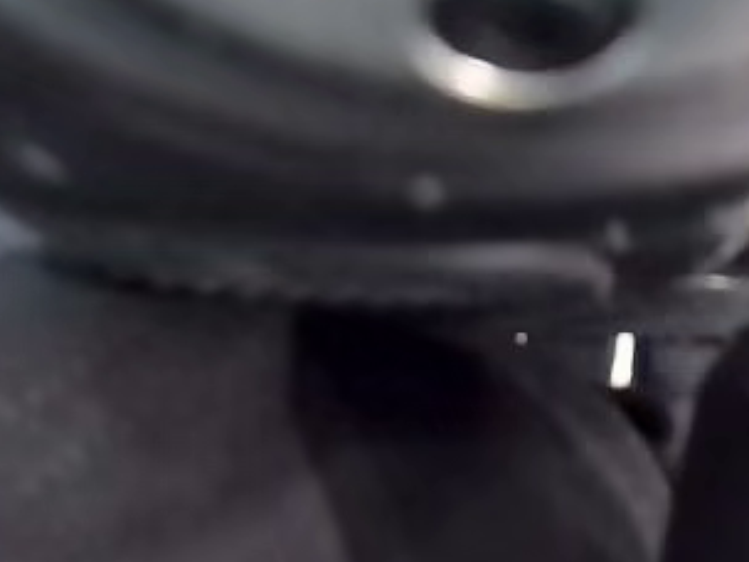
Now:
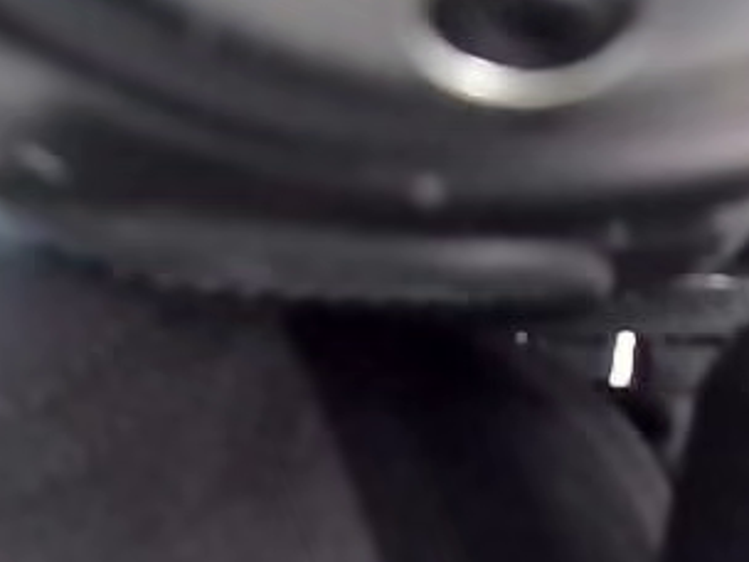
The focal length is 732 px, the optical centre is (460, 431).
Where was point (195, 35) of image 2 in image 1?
on the gripper
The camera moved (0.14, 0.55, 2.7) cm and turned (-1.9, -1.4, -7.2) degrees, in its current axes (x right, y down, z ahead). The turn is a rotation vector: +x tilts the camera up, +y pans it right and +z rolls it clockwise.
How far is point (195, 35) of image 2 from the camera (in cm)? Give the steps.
Match in image 1: it moves with the camera, so can't triangulate
Depth ≈ 5.0 cm
